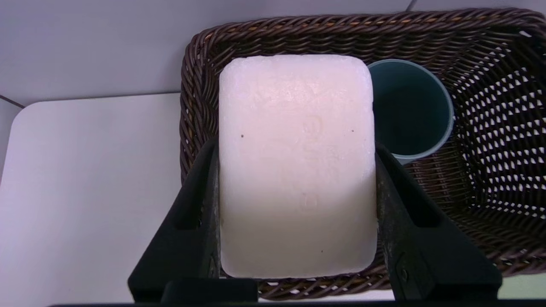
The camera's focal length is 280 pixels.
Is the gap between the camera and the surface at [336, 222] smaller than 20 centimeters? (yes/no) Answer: yes
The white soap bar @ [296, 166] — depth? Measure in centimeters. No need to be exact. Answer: 11 centimeters
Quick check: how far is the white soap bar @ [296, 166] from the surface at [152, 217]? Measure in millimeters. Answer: 230 millimeters
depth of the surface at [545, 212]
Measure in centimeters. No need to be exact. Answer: 22 centimeters
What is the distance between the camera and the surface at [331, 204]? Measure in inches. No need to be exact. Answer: 4 inches
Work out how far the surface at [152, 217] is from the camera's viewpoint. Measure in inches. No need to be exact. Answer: 11 inches
